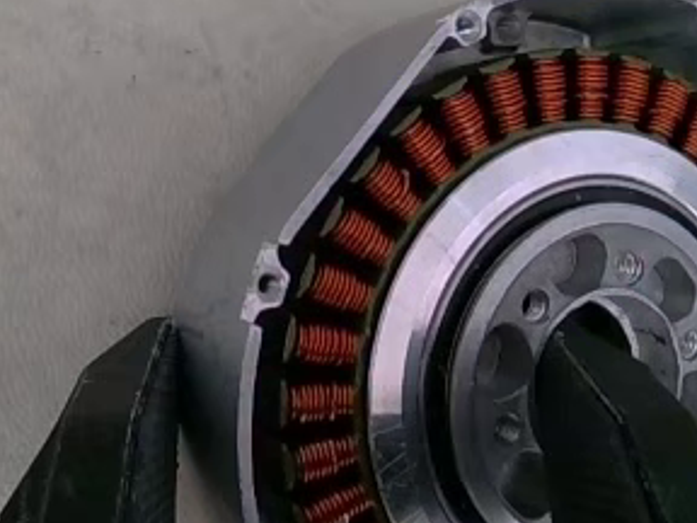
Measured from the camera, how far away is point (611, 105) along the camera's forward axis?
10.7 cm

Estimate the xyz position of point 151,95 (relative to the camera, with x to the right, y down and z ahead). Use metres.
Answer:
(-0.024, -0.020, 0.113)

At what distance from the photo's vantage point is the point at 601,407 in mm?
85

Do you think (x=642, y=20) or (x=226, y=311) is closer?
(x=226, y=311)

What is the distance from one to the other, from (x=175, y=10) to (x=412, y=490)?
0.062m

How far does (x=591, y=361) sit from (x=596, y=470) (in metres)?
0.012

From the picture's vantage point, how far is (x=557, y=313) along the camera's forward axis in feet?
0.341

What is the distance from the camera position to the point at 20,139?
4.15 inches

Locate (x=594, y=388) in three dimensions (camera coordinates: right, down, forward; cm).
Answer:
(2.1, 1.1, 8.7)

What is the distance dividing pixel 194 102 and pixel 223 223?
0.022 m

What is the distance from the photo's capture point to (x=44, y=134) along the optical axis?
0.107m

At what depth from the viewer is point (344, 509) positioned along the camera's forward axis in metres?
0.098

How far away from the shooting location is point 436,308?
101mm

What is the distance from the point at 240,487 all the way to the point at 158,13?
0.189 feet

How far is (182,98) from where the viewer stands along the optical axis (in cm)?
11.4

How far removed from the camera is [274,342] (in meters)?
0.104

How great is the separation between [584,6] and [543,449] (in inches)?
2.02

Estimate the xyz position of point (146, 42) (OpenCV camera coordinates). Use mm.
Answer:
(-24, -27, 112)
